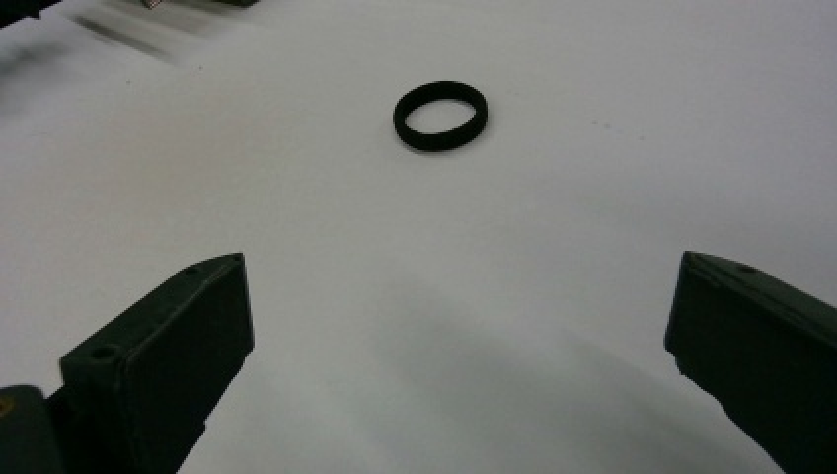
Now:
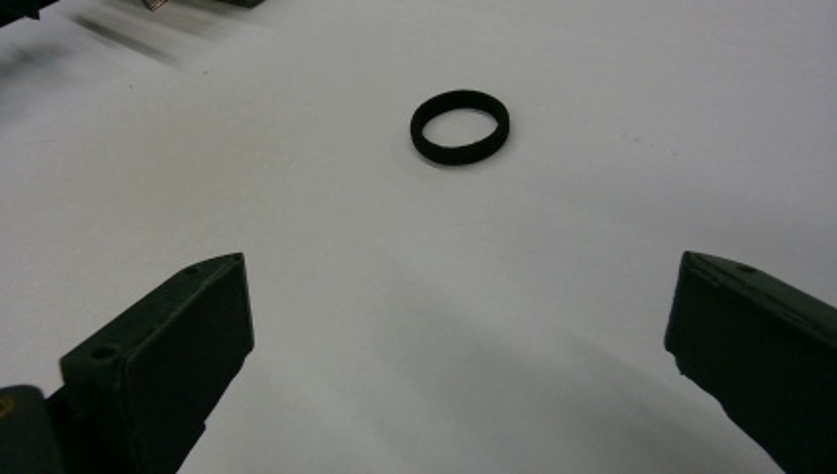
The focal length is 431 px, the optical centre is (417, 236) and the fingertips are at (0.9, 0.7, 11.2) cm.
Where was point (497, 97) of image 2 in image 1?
[476, 87]
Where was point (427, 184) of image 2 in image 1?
[409, 170]
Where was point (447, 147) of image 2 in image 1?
[427, 133]
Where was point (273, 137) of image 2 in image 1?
[264, 127]
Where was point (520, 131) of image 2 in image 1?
[497, 118]
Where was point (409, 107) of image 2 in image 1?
[393, 98]
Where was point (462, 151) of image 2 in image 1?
[442, 137]
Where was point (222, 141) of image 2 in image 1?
[215, 132]
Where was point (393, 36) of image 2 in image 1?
[380, 31]
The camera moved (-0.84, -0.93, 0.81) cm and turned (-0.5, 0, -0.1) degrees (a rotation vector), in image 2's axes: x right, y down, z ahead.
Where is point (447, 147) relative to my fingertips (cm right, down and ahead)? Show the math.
Same point in image 1: (427, 133)
Lens distortion: small
Without the rotation = (427, 133) rotated by (0.5, 0, 0.1) degrees = (427, 129)
Disparity in x = 427 - 447 = -20 px
Pixels from centre = 427 - 417 = 10 px
Depth = (focal length * move right - pixels from centre * move ahead) / disparity = (431 * (-0.84) - 10 * 0.81) / (-20) = (-362.04 - 8.1) / (-20) = -370.14 / (-20) = 18.5 cm
Right of the camera = (x - centre x) * depth / focal length = (447 - 417) * 18.5 / 431 = 1.3 cm
Down from the camera = (y - centre y) * depth / focal length = (147 - 236) * 18.5 / 431 = -3.8 cm
Offset = (right, down, depth) - fingertips = (1.3, -3.8, 18.5) - (0.9, 0.7, 11.2) = (0.4, -4.5, 7.3) cm
Between the fingers? no
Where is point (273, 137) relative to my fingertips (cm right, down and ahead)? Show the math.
Same point in image 1: (264, 127)
Lens distortion: small
Without the rotation = (264, 127) rotated by (0.5, 0, 0.1) degrees = (264, 123)
Disparity in y = 123 - 137 = -14 px
Pixels from centre = 123 - 236 = -113 px
Depth = (focal length * move down - pixels from centre * move ahead) / disparity = (431 * (-0.93) - (-113) * 0.81) / (-14) = (-400.83 - (-91.53)) / (-14) = -309.3 / (-14) = 22.1 cm
Right of the camera = (x - centre x) * depth / focal length = (273 - 417) * 22.1 / 431 = -7.4 cm
Down from the camera = (y - centre y) * depth / focal length = (137 - 236) * 22.1 / 431 = -5.1 cm
Offset = (right, down, depth) - fingertips = (-7.4, -5.1, 22.1) - (0.9, 0.7, 11.2) = (-8.3, -5.8, 10.9) cm
Between the fingers? no
